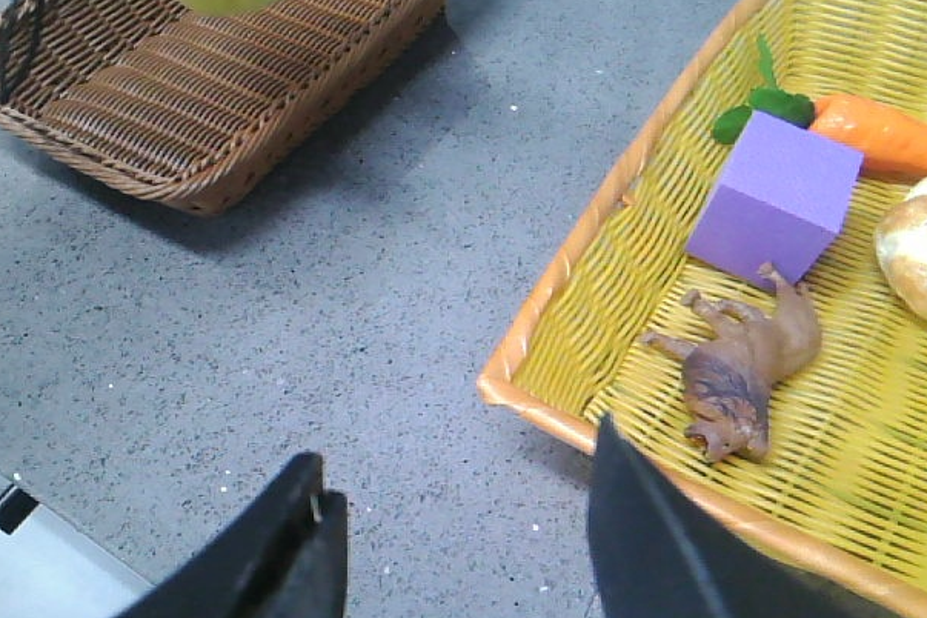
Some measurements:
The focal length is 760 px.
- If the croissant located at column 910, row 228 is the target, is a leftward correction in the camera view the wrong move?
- yes
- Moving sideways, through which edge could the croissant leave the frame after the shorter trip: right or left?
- right
